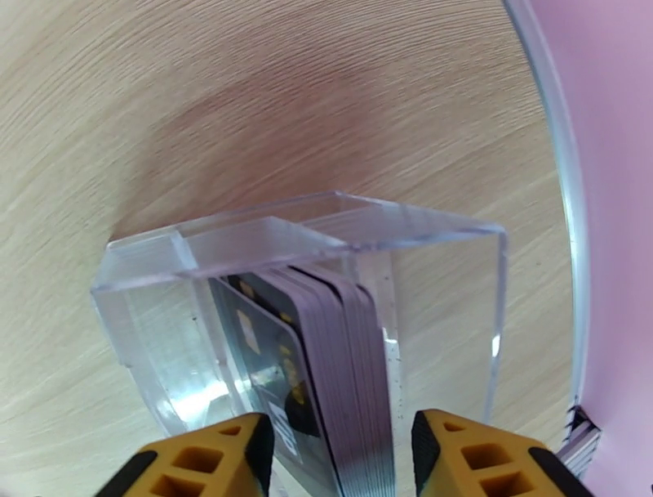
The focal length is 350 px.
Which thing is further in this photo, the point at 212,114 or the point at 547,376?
the point at 547,376

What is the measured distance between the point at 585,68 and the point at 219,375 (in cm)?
27.3

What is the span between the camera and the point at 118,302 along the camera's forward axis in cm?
11.5

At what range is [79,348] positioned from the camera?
11.6 centimetres

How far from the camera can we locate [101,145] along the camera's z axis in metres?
0.097

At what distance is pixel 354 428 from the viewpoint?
0.239 feet

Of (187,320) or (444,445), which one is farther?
(187,320)

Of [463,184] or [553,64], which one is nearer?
[463,184]

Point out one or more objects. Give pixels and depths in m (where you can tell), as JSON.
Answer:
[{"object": "clear box", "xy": [246, 237]}, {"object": "cards", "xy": [342, 351], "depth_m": 0.067}]

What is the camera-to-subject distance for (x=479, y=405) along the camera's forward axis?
0.174 metres

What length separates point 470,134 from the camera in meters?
0.125

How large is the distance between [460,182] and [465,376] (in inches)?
3.89

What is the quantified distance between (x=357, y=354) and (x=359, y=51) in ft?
0.333

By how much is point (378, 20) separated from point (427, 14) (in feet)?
0.072

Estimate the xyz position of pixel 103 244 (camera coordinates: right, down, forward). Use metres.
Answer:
(-0.090, -0.005, 0.108)

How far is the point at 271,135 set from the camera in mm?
111

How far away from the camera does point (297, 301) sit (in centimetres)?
6.3

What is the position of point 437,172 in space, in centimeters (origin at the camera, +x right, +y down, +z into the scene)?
(3.8, -3.3, 12.7)
